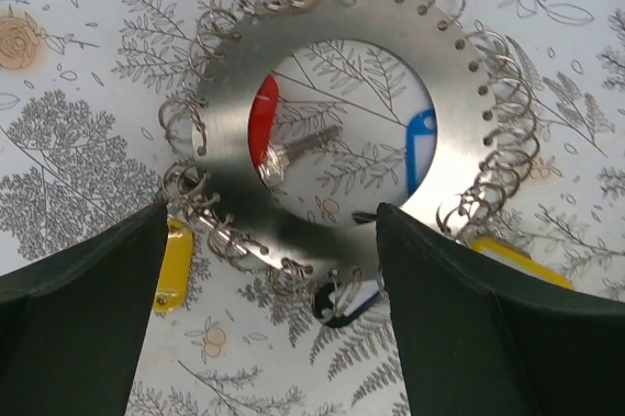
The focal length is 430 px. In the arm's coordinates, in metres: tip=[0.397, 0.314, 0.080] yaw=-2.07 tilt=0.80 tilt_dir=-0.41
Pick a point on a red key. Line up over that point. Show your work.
Red key: at (263, 114)
Spot straight below the gripper: (283, 187)
Error right in the image ≈ -0.009 m
Error up in the image ≈ 0.036 m
Image right, in the arm's axes = (cos(yaw), sin(yaw)) = (cos(-2.07), sin(-2.07)) = (-0.479, -0.878)
Image up, in the arm's axes = (-sin(yaw), cos(yaw)) = (0.878, -0.479)
Move = error right * image right + error up * image up = -0.009 * (-0.479, -0.878) + 0.036 * (0.878, -0.479) = (0.036, -0.009) m
New position = tip + move = (0.397, 0.314) + (0.036, -0.009) = (0.433, 0.305) m
Distance to move = sqrt(0.036^2 + (-0.009)^2) = 0.037 m
Lined up before moving (within 0.02 m)? 0.037 >= 0.02, so no
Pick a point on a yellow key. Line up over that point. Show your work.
Yellow key: at (171, 287)
Spot straight below the gripper: (283, 187)
Error right in the image ≈ -0.056 m
Error up in the image ≈ -0.051 m
Image right, in the arm's axes = (cos(yaw), sin(yaw)) = (cos(-2.07), sin(-2.07)) = (-0.479, -0.878)
Image up, in the arm's axes = (-sin(yaw), cos(yaw)) = (0.878, -0.479)
Move = error right * image right + error up * image up = -0.056 * (-0.479, -0.878) + (-0.051) * (0.878, -0.479) = (-0.018, 0.074) m
New position = tip + move = (0.397, 0.314) + (-0.018, 0.074) = (0.379, 0.388) m
Distance to move = sqrt((-0.018)^2 + 0.074^2) = 0.076 m
Lined up before moving (within 0.02 m)? 0.076 >= 0.02, so no
